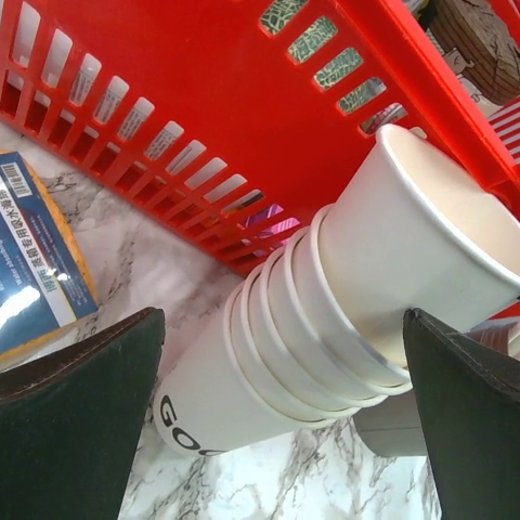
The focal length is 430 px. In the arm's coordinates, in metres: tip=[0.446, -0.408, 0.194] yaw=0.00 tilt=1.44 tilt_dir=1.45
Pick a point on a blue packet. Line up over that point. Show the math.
Blue packet: at (15, 249)
Spot straight below the gripper: (99, 396)
Error right in the picture ≈ -0.071 m
Error up in the picture ≈ 0.059 m
Picture right, in the arm's axes = (cos(yaw), sin(yaw)) = (cos(0.00), sin(0.00)) = (1.000, 0.000)
Picture up, in the arm's axes = (-sin(yaw), cos(yaw)) = (0.000, 1.000)
Move = error right × picture right + error up × picture up = -0.071 × (1.000, 0.000) + 0.059 × (0.000, 1.000) = (-0.071, 0.059) m
Goal = tip + move = (0.446, -0.408) + (-0.071, 0.059) = (0.375, -0.349) m
Distance to move = √((-0.071)² + 0.059²) = 0.092 m
Lined up before the move (within 0.02 m)? 0.092 ≥ 0.02, so no
